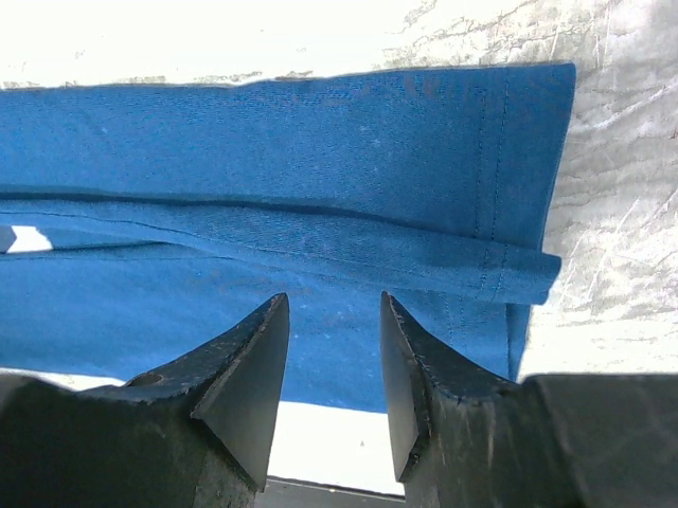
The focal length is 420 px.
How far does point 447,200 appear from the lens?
0.526 ft

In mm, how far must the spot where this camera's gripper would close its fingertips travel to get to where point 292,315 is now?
78

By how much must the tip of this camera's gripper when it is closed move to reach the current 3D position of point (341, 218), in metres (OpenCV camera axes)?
(0.003, -0.032, 0.026)

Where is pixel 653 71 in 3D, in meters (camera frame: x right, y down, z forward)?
(0.093, -0.055, 0.125)

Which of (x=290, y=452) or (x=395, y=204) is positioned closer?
(x=395, y=204)

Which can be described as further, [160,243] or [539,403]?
[160,243]

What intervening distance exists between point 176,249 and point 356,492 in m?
0.252

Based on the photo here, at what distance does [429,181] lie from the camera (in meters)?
0.158

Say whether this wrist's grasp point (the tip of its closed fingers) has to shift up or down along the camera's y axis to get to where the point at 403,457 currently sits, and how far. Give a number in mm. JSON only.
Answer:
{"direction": "down", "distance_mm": 24}

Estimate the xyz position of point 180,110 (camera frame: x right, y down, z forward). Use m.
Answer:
(-0.067, -0.057, 0.167)

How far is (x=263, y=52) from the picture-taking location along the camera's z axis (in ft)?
0.491

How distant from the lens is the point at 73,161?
19.5 centimetres

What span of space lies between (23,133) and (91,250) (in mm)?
67

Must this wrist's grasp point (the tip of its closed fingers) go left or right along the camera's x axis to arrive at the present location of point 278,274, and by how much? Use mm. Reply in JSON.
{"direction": "left", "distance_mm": 29}

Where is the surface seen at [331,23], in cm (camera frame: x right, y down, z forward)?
(-0.6, -7.7, 13.9)

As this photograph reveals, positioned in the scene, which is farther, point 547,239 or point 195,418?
point 547,239

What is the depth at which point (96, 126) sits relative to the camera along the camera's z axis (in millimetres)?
179

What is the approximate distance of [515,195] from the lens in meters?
0.151

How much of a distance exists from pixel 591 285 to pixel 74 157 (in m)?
0.238

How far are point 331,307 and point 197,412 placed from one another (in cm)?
14.9

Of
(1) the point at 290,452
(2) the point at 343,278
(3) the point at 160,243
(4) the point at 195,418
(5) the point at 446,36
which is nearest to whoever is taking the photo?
(4) the point at 195,418

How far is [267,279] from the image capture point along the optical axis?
0.688 ft

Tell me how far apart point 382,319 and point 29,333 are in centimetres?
30.1

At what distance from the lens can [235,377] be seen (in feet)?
0.270

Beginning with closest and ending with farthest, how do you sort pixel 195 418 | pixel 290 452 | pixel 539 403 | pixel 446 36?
1. pixel 539 403
2. pixel 195 418
3. pixel 446 36
4. pixel 290 452

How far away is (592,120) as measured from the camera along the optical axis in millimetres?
137

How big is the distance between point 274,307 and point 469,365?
6.4 centimetres
